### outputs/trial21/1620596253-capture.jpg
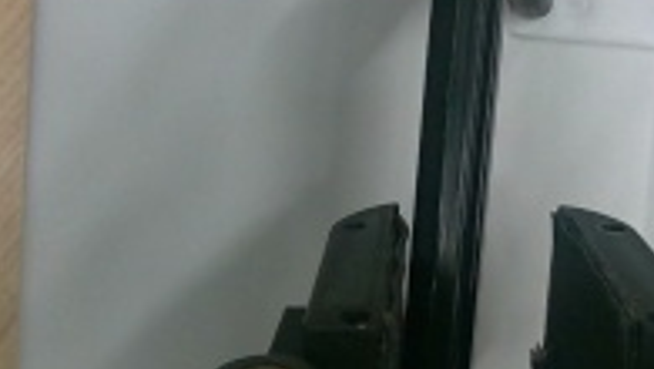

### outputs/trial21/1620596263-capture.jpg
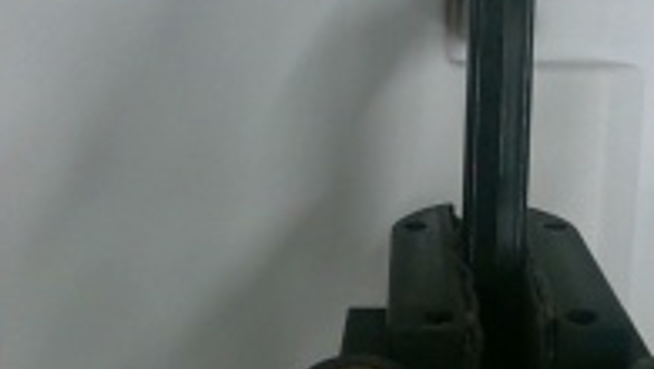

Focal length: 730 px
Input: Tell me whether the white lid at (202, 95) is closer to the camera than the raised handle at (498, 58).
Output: Nope.
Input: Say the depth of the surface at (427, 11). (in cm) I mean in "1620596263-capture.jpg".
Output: Approximately 15.4 cm.
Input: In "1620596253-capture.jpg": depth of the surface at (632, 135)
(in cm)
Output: Approximately 13.7 cm.
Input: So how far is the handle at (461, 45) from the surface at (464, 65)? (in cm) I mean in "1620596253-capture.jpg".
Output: Approximately 0.2 cm.
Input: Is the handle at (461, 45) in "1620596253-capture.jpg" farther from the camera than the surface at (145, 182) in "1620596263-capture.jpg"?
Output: Nope.
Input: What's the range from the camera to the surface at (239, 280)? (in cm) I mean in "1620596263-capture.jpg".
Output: Approximately 16.4 cm.
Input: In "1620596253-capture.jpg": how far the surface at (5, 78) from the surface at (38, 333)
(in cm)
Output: Approximately 5.4 cm.
